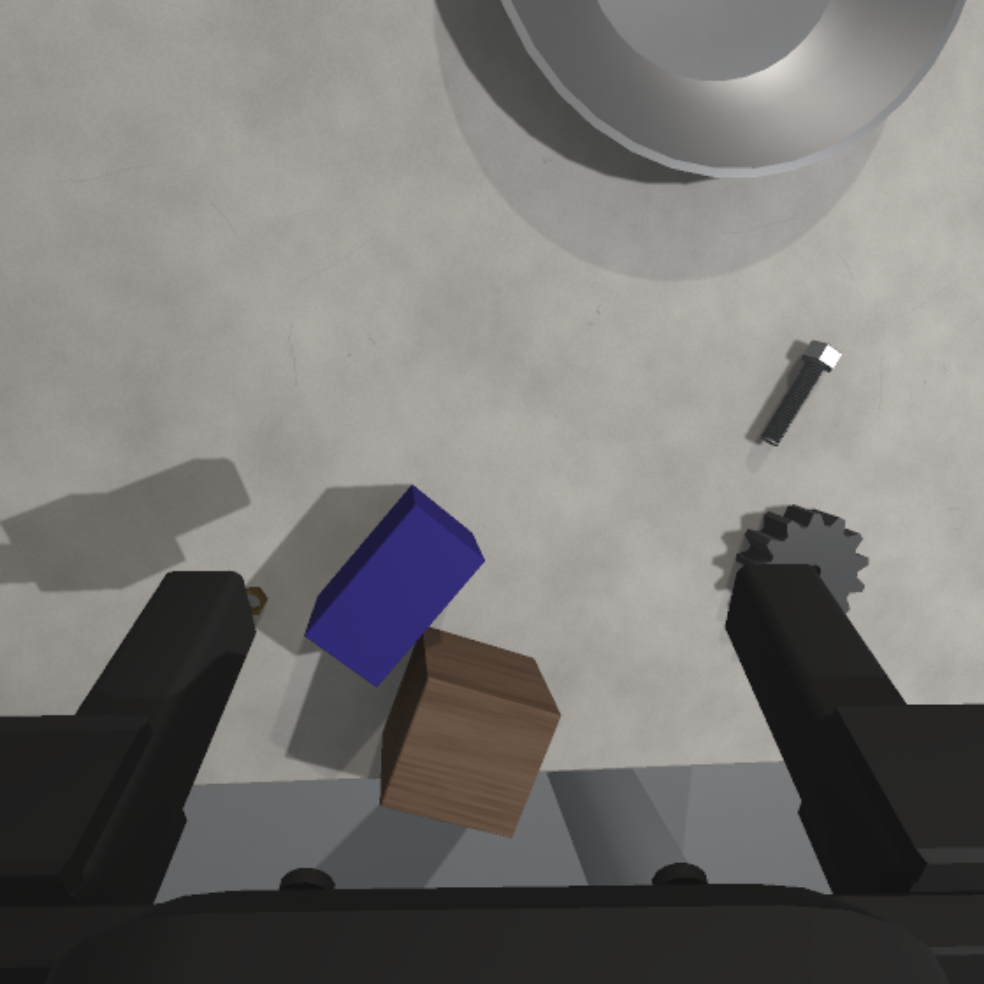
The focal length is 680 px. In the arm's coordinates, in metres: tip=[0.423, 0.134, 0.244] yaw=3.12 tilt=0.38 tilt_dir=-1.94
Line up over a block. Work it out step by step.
Block: pixel (394, 586)
Where the gripper would land: (439, 472)
Error right in the image ≈ -0.018 m
Error up in the image ≈ -0.031 m
Image right, in the arm's axes = (cos(yaw), sin(yaw)) = (cos(3.12), sin(3.12)) = (-1.000, 0.022)
Image up, in the arm's axes = (-sin(yaw), cos(yaw)) = (-0.022, -1.000)
Move = error right × image right + error up × image up = -0.018 × (-1.000, 0.022) + (-0.031) × (-0.022, -1.000) = (0.019, 0.031) m
Goal = tip + move = (0.423, 0.134) + (0.019, 0.031) = (0.442, 0.165) m
Distance to move = √(0.019² + 0.031²) = 0.036 m
Lined up already (within 0.02 m)? 0.036 ≥ 0.02, so no
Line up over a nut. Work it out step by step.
Nut: pixel (260, 596)
Where the gripper would land: (439, 472)
Error right in the image ≈ -0.069 m
Error up in the image ≈ -0.045 m
Image right, in the arm's axes = (cos(yaw), sin(yaw)) = (cos(3.12), sin(3.12)) = (-1.000, 0.022)
Image up, in the arm's axes = (-sin(yaw), cos(yaw)) = (-0.022, -1.000)
Move = error right × image right + error up × image up = -0.069 × (-1.000, 0.022) + (-0.045) × (-0.022, -1.000) = (0.070, 0.043) m
Goal = tip + move = (0.423, 0.134) + (0.070, 0.043) = (0.493, 0.177) m
Distance to move = √(0.070² + 0.043²) = 0.082 m
Lined up already (within 0.02 m)? 0.082 ≥ 0.02, so no
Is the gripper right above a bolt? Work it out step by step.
Bolt: pixel (800, 389)
Where the gripper would land: (439, 472)
Error right in the image ≈ 0.143 m
Error up in the image ≈ 0.030 m
Image right, in the arm's axes = (cos(yaw), sin(yaw)) = (cos(3.12), sin(3.12)) = (-1.000, 0.022)
Image up, in the arm's axes = (-sin(yaw), cos(yaw)) = (-0.022, -1.000)
Move = error right × image right + error up × image up = 0.143 × (-1.000, 0.022) + 0.030 × (-0.022, -1.000) = (-0.144, -0.027) m
Goal = tip + move = (0.423, 0.134) + (-0.144, -0.027) = (0.279, 0.107) m
Distance to move = √((-0.144)² + (-0.027)²) = 0.147 m
Lined up (within 0.02 m)? 0.147 ≥ 0.02, so no
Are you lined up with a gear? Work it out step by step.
Gear: pixel (812, 547)
Where the gripper would land: (439, 472)
Error right in the image ≈ 0.148 m
Error up in the image ≈ -0.033 m
Image right, in the arm's axes = (cos(yaw), sin(yaw)) = (cos(3.12), sin(3.12)) = (-1.000, 0.022)
Image up, in the arm's axes = (-sin(yaw), cos(yaw)) = (-0.022, -1.000)
Move = error right × image right + error up × image up = 0.148 × (-1.000, 0.022) + (-0.033) × (-0.022, -1.000) = (-0.147, 0.036) m
Goal = tip + move = (0.423, 0.134) + (-0.147, 0.036) = (0.276, 0.170) m
Distance to move = √((-0.147)² + 0.036²) = 0.151 m
Lined up (within 0.02 m)? 0.151 ≥ 0.02, so no
